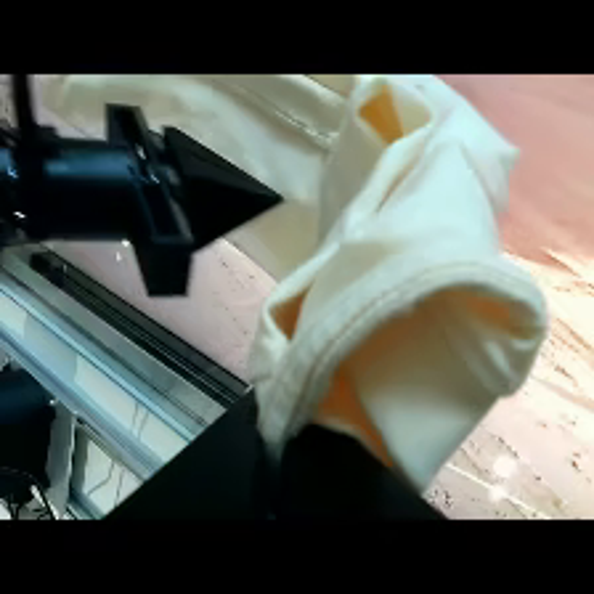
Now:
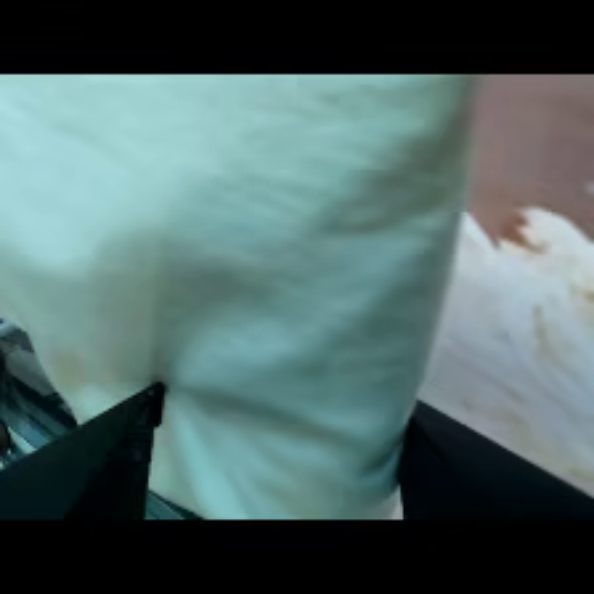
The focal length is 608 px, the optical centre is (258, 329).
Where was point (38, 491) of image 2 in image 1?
on the gripper
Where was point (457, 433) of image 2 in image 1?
on the gripper
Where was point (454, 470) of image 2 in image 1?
on the gripper
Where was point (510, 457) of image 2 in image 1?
on the gripper
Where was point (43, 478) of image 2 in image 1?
on the gripper
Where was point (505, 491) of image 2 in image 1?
on the gripper
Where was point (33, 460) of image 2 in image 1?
on the gripper
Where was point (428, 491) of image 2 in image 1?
on the gripper
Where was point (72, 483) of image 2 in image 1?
on the gripper
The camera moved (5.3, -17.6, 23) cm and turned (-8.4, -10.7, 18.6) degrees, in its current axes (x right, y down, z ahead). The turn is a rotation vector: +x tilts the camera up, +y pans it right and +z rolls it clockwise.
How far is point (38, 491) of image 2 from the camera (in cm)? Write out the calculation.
In image 1: it moves with the camera, so can't triangulate
Depth by eye: about 10.5 cm
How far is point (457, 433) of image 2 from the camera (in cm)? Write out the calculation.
In image 1: it moves with the camera, so can't triangulate
Depth by eye: about 13.2 cm
